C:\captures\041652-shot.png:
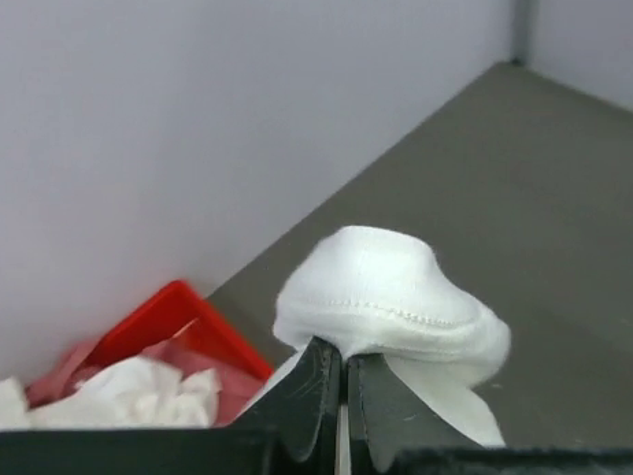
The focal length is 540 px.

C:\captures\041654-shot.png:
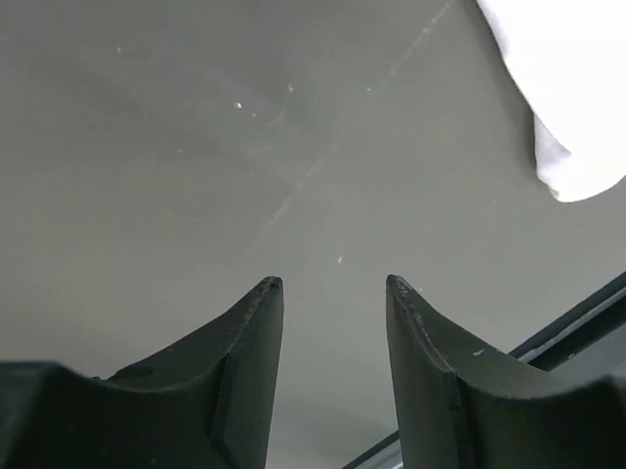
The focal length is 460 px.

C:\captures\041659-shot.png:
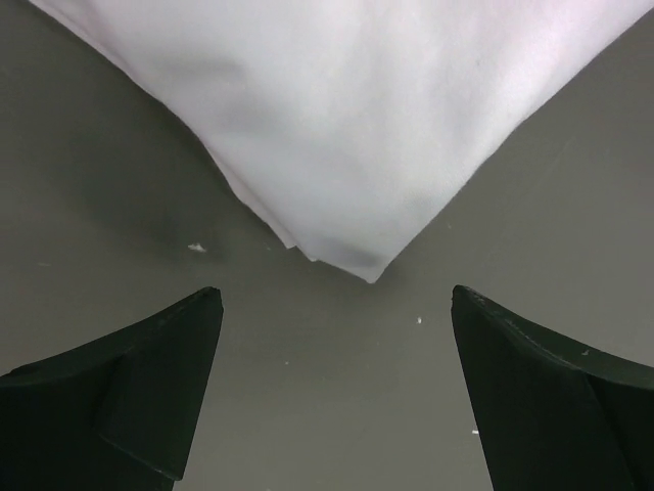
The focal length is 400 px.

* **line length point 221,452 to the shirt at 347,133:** 170 mm
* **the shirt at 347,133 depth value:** 139 mm
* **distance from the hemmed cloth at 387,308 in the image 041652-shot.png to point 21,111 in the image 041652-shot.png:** 519 mm
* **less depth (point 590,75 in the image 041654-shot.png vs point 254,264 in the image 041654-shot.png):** Point 590,75 in the image 041654-shot.png
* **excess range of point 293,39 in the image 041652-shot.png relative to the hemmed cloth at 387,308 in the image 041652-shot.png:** 567 mm
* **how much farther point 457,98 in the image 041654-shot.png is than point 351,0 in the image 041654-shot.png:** 25 mm
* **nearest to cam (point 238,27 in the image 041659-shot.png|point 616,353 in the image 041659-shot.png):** Point 238,27 in the image 041659-shot.png
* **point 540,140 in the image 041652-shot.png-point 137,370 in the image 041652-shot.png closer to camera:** Point 137,370 in the image 041652-shot.png
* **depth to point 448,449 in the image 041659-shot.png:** 229 mm
